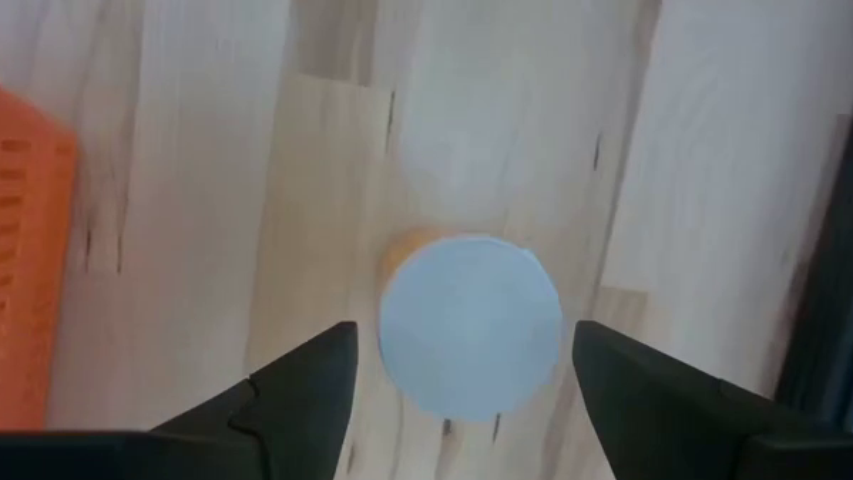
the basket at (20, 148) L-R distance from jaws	10.8cm left
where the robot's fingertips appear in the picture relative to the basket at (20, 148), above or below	below
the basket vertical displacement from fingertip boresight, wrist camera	4.2cm up
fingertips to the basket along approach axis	1.7cm
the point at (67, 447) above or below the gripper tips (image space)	below
